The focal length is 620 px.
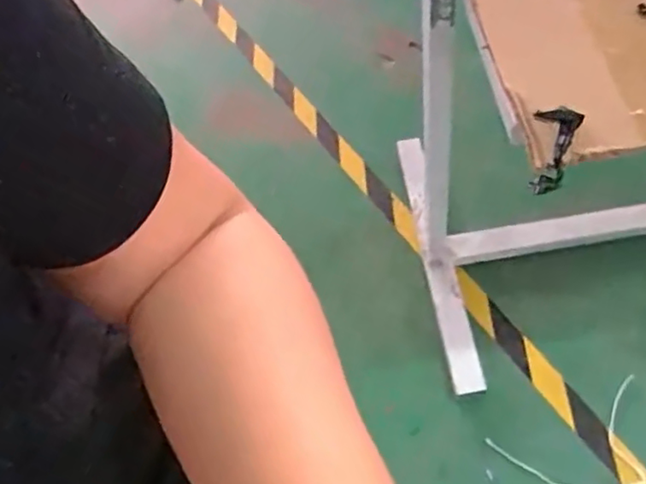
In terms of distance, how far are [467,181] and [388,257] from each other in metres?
0.232

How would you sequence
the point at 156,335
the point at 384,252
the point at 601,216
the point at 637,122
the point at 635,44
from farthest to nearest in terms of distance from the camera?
the point at 384,252
the point at 601,216
the point at 635,44
the point at 637,122
the point at 156,335

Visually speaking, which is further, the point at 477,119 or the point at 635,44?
the point at 477,119

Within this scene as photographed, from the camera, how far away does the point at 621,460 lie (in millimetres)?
868

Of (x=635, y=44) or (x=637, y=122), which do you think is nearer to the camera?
(x=637, y=122)

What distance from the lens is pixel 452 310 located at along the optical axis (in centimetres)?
101.3

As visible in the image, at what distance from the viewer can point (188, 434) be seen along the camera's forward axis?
0.869 feet

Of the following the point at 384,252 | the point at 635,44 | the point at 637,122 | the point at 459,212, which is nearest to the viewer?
the point at 637,122

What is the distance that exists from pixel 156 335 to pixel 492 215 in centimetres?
102.2

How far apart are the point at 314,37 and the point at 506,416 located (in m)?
1.048

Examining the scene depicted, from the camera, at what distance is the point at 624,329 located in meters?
0.921

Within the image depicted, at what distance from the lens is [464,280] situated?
1021mm

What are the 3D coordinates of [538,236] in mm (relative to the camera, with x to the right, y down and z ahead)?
(373, -10, 1035)

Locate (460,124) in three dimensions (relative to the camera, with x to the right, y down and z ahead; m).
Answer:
(0.253, -0.217, 1.094)

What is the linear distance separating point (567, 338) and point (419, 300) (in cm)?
24.7

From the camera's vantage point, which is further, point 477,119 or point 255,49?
point 255,49

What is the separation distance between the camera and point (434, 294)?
3.396 ft

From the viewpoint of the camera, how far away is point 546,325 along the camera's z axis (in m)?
0.978

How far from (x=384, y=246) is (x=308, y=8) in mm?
766

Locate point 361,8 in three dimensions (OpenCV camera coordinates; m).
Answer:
(0.093, -0.565, 1.426)

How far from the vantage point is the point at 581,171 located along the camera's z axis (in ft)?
3.452

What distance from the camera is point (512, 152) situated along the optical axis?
1.074 m

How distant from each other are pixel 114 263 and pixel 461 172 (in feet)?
3.225
